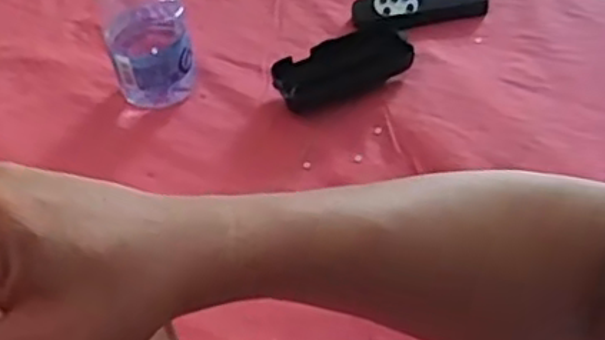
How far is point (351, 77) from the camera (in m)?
0.657
